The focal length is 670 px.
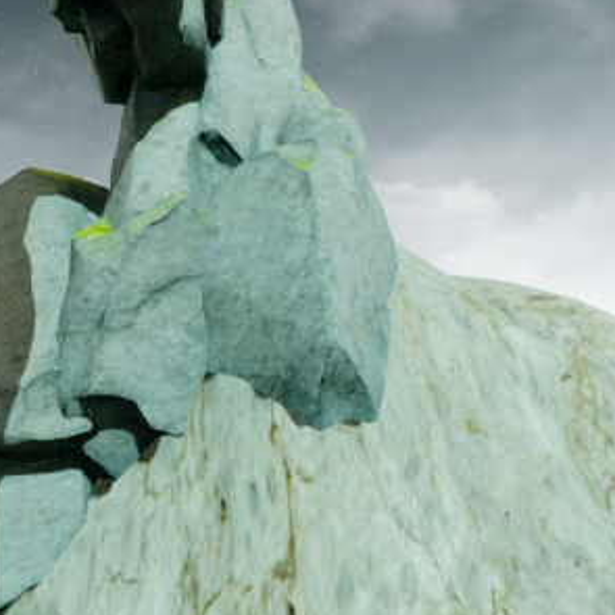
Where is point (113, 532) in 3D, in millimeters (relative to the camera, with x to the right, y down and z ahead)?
(-4138, 4791, 15383)

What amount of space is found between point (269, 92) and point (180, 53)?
2.76m

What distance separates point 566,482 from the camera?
1451cm

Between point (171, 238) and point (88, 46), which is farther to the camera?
point (88, 46)

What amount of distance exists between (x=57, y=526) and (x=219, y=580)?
4.14 m

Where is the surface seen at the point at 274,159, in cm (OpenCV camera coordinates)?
(-73, -342, 1503)

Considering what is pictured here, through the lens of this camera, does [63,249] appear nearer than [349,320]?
No

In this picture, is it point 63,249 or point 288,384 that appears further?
point 63,249

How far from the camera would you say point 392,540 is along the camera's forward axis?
1385cm

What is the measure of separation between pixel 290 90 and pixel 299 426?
8.59 meters

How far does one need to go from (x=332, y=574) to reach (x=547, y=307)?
29.7 feet

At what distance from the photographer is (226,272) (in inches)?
589

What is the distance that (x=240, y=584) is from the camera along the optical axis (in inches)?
538

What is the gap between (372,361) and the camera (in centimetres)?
1499

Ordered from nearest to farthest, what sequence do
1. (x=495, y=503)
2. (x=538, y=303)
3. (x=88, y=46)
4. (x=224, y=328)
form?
(x=495, y=503) → (x=224, y=328) → (x=88, y=46) → (x=538, y=303)

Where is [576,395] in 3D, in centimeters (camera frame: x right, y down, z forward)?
(641, 203, 1568)

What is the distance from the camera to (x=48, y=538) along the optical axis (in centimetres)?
1549

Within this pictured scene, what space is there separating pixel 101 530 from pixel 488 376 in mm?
9304

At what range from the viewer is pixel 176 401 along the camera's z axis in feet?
49.9

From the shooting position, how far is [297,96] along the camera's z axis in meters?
17.3

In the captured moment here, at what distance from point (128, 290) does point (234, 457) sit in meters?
4.17

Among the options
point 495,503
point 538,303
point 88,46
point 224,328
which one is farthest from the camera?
point 538,303

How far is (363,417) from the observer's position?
49.1ft
